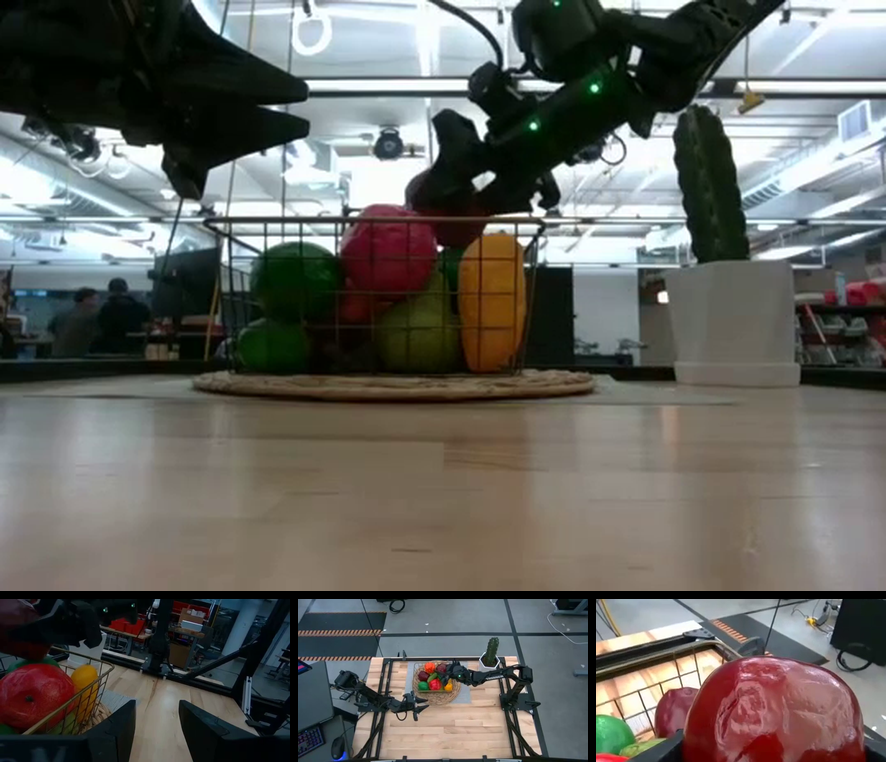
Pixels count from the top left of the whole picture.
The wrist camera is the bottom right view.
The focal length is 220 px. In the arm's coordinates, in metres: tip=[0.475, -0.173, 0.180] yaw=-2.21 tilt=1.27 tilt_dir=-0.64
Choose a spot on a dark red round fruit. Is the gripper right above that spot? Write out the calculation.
Dark red round fruit: at (773, 736)
Spot straight below the gripper: (769, 737)
Error right in the image ≈ -0.003 m
Error up in the image ≈ -0.028 m
Image right, in the arm's axes = (cos(yaw), sin(yaw)) = (cos(-2.21), sin(-2.21)) = (-0.597, -0.803)
Image up, in the arm's axes = (-sin(yaw), cos(yaw)) = (0.803, -0.597)
Move = error right * image right + error up * image up = -0.003 * (-0.597, -0.803) + (-0.028) * (0.803, -0.597) = (-0.021, 0.019) m
New position = tip + move = (0.475, -0.173) + (-0.021, 0.019) = (0.454, -0.154) m
Length of the move = sqrt((-0.021)^2 + 0.019^2) = 0.028 m
Lined up (within 0.02 m)? 0.028 >= 0.02, so no
